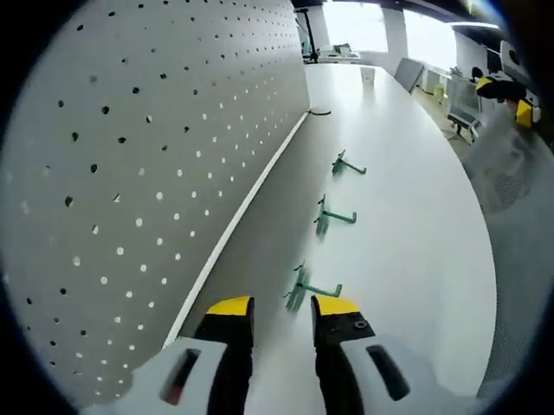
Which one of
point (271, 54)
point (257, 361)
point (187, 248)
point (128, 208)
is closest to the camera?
point (128, 208)

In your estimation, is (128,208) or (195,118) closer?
(128,208)

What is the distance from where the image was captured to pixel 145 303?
0.346 feet

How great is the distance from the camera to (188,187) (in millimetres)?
141

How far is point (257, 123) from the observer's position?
0.715ft

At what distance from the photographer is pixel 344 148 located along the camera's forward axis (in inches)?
10.98

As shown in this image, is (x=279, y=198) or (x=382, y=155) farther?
(x=382, y=155)

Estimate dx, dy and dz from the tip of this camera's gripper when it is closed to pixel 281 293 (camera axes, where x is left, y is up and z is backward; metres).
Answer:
(-0.004, -0.023, -0.029)

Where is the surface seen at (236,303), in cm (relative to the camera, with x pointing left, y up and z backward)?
(2.5, -5.4, -9.4)

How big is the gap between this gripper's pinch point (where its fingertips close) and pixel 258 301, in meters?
0.04

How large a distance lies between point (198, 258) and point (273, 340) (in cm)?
10.4

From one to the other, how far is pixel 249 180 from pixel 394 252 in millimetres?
188

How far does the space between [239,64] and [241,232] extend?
0.643 ft

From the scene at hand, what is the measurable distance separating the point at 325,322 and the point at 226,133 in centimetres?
17.9

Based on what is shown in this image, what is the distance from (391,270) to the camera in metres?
0.14

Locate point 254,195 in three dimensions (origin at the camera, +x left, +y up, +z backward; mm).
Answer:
(35, 21, -242)

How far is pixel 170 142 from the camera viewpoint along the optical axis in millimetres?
113

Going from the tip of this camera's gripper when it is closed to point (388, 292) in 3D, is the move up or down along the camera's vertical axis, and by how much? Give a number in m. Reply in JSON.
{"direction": "down", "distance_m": 0.022}

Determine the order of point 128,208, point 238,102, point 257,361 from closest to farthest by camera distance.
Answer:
point 128,208
point 257,361
point 238,102

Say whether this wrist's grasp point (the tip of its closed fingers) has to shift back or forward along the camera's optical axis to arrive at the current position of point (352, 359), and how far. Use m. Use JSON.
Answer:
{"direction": "back", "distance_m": 0.080}

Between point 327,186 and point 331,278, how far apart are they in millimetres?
120

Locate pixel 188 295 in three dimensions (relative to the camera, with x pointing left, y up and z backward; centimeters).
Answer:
(9.2, -8.4, -15.4)

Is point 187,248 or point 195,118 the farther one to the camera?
point 187,248

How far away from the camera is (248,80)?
176mm

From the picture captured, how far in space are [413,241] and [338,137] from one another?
22.8 cm

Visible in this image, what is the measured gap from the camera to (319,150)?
0.28 m

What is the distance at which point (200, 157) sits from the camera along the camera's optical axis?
0.479 feet
